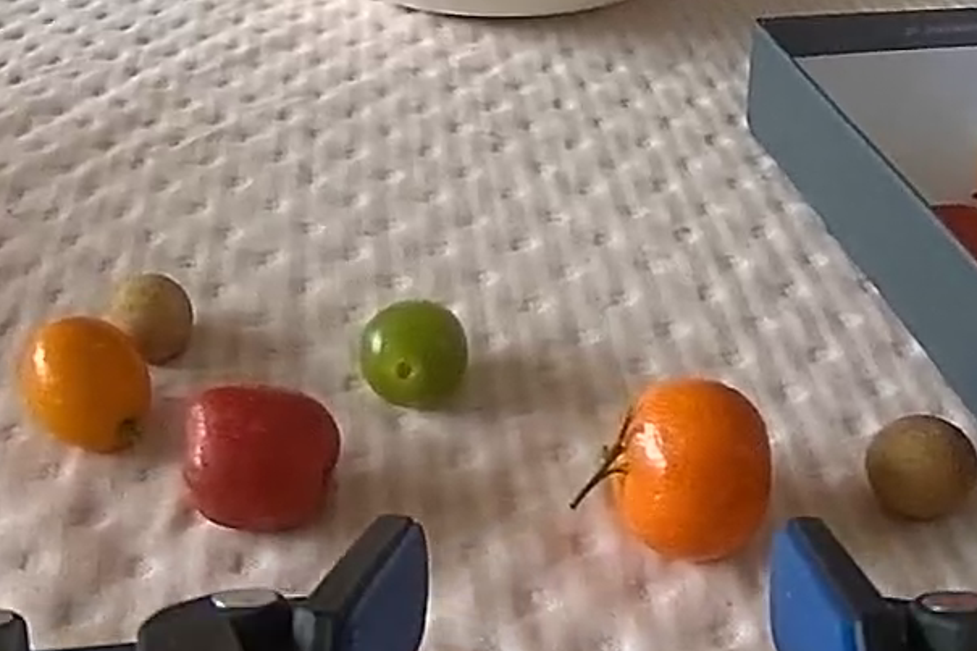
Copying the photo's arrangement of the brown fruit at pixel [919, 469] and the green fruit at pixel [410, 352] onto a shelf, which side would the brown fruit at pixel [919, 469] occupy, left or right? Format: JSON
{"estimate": "right"}
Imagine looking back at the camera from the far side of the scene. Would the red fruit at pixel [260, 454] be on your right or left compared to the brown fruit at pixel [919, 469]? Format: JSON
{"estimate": "right"}
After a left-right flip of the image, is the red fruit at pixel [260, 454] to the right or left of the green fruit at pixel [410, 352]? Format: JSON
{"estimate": "right"}
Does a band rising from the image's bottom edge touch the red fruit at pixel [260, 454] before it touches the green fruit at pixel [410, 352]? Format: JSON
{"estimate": "yes"}
